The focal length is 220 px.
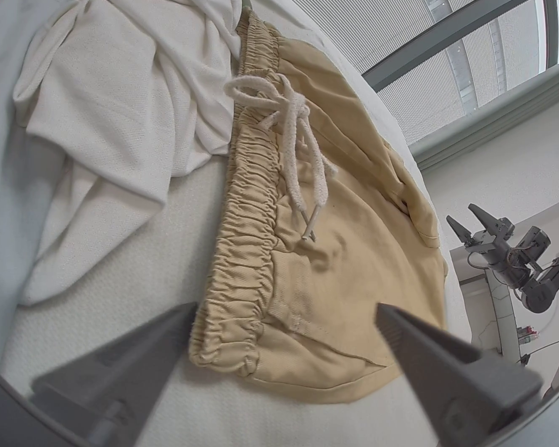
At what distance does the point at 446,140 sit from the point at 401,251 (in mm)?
1797

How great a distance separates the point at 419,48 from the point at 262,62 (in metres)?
1.43

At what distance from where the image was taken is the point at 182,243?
9.2 cm

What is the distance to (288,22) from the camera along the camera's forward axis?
1.172 ft

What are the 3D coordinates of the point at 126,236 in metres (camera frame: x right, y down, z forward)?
(-0.058, 0.006, 0.073)

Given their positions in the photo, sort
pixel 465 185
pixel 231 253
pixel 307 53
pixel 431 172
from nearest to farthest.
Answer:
pixel 231 253, pixel 307 53, pixel 465 185, pixel 431 172

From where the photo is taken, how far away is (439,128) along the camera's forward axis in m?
1.45

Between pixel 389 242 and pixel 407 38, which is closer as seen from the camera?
pixel 389 242

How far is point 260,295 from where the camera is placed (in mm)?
98

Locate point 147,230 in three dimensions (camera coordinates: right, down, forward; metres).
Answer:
(-0.055, 0.004, 0.082)

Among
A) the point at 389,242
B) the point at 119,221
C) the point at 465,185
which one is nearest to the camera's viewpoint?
the point at 119,221

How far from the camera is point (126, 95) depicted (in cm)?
6.3

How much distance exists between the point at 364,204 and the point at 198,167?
0.511 ft

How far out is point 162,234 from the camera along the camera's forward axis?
0.09 meters

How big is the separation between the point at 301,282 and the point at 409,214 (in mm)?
244

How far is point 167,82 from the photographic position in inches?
3.08

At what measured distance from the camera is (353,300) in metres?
0.17

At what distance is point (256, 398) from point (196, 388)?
0.03 m

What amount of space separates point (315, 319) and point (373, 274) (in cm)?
11.4

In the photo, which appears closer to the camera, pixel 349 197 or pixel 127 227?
pixel 127 227

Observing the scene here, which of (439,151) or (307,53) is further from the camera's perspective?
(439,151)

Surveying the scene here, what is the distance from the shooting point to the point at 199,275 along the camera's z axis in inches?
3.64

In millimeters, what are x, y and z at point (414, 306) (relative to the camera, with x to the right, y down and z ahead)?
(184, 119, 264)
